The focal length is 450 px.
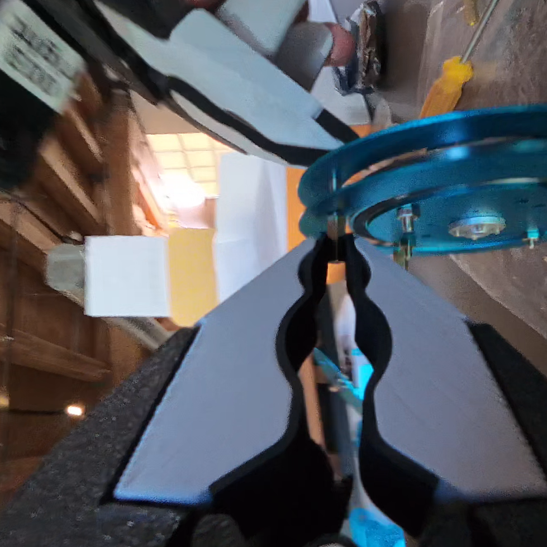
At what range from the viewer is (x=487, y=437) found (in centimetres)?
6.7

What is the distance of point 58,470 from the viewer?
0.234ft

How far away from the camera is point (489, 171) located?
114 mm

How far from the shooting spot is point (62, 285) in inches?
185.34

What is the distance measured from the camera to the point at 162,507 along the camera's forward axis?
0.07 m

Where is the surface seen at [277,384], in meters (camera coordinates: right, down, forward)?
(0.002, 0.020, 0.081)

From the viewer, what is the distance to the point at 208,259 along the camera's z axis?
5.004 feet

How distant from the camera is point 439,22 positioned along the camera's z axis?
0.28 meters

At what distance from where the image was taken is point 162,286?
1.46 metres

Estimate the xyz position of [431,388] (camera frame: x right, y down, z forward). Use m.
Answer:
(0.029, 0.021, 0.076)

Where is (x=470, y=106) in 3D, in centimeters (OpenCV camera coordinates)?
(11.8, -9.8, 25.3)

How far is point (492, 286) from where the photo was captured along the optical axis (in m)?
0.24
